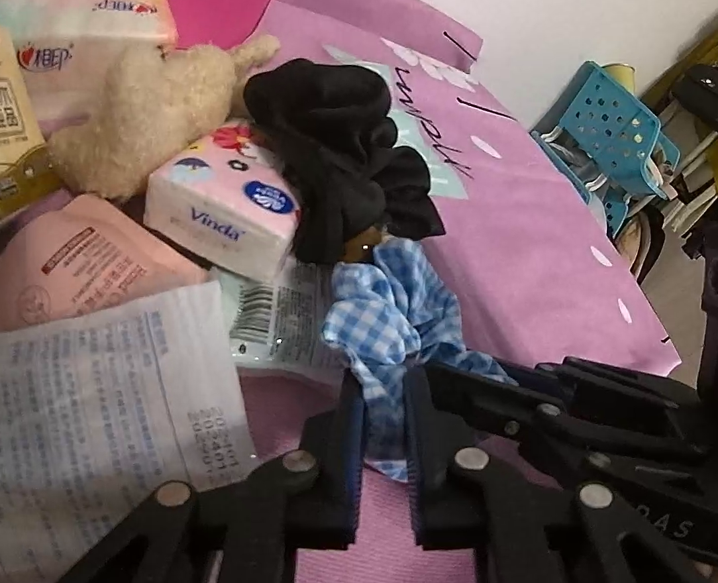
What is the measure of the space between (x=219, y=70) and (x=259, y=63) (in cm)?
3.1

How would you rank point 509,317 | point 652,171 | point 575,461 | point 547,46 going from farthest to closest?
1. point 652,171
2. point 547,46
3. point 509,317
4. point 575,461

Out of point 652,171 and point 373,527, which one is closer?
point 373,527

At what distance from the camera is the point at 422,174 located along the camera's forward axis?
194 millimetres

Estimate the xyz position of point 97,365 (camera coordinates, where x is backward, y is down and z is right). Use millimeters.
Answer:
(-87, 19, -66)

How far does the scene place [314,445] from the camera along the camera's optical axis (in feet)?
0.28

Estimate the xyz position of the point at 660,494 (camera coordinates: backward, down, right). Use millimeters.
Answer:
(-75, 55, 78)

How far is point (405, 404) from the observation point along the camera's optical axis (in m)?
0.10

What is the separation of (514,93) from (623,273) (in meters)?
0.48

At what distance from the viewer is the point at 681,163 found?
809mm

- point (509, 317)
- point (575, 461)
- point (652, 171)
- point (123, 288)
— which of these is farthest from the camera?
point (652, 171)

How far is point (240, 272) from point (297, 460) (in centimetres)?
7.6

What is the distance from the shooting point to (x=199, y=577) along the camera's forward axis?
0.06m

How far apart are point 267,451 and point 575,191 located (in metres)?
0.45

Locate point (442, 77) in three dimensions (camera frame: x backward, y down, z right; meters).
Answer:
(-0.438, -0.258, 0.099)

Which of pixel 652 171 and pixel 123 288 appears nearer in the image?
pixel 123 288

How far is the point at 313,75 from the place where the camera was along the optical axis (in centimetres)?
13.8

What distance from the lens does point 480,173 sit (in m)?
0.32

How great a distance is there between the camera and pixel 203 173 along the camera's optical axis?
12.5 cm

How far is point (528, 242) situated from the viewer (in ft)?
0.96

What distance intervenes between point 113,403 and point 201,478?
1.11 inches

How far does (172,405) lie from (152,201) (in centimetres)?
7.0

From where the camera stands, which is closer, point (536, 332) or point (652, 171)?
point (536, 332)
